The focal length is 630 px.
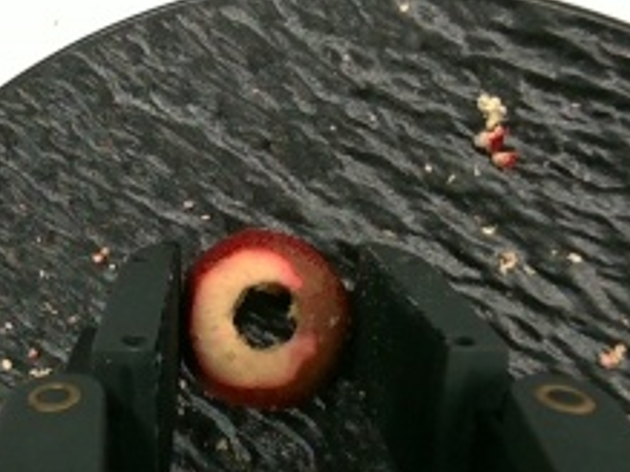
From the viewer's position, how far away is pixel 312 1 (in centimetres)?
11.2

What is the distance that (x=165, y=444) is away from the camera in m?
0.076

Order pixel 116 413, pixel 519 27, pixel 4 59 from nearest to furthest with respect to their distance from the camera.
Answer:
pixel 116 413
pixel 519 27
pixel 4 59

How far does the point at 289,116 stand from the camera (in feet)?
0.376

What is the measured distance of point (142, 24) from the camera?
112 millimetres

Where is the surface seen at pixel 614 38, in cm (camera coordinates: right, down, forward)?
(4.7, -3.2, 10.9)

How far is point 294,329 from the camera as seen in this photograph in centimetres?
9.9

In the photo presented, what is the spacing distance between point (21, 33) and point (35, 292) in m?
0.066

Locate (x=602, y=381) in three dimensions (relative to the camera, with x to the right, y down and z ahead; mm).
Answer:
(46, 24, 110)

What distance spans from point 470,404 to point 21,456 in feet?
0.158

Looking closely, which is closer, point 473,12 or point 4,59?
point 473,12

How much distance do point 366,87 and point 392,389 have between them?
0.055 meters

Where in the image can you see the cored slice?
[268,318]

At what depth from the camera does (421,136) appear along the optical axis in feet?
0.373

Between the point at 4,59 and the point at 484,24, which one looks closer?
the point at 484,24

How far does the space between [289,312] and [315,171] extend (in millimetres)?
28

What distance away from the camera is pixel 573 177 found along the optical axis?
11.2cm

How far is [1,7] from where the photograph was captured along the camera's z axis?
0.140 meters
